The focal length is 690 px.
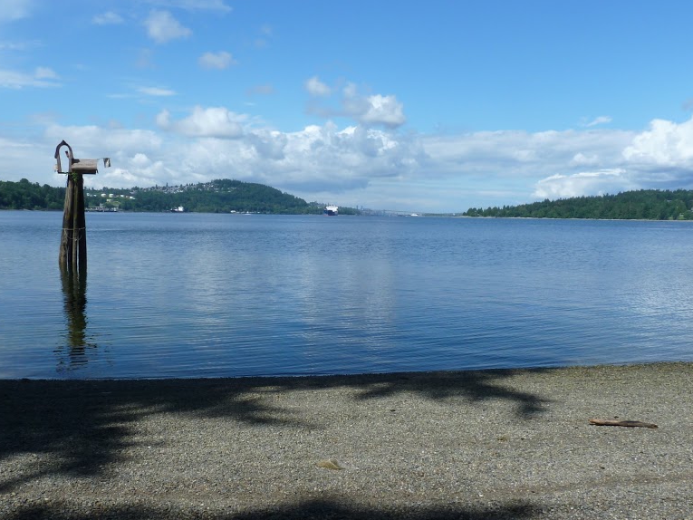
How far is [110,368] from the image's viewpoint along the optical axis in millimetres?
14125

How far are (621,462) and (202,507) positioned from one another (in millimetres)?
3999

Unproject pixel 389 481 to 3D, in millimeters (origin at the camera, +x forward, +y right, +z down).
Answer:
(6117, 378, 1969)

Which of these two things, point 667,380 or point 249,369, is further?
point 249,369

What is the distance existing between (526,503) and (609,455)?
1.78 meters

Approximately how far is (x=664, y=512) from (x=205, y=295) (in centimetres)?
2271

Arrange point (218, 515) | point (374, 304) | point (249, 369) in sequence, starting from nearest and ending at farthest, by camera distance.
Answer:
1. point (218, 515)
2. point (249, 369)
3. point (374, 304)

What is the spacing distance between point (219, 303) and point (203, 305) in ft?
2.54

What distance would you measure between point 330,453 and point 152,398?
406 cm

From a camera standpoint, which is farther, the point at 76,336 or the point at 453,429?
the point at 76,336

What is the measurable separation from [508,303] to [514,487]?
67.1ft

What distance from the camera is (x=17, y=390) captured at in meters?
10.7

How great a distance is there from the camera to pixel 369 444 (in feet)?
24.2

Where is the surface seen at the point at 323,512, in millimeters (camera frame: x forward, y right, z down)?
(5348, -177, 1963)

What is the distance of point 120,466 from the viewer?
21.3 feet

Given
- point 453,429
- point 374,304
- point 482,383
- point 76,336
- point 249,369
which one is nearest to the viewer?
point 453,429

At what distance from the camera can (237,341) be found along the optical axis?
678 inches

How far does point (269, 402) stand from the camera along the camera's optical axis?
9579 millimetres

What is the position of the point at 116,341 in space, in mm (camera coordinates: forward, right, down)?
(17208, -5781, 2039)

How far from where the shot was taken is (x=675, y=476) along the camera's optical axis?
6.27m

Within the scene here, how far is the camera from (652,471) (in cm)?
641

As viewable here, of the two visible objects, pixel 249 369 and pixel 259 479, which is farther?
pixel 249 369

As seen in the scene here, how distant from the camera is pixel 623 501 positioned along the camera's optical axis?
18.5ft
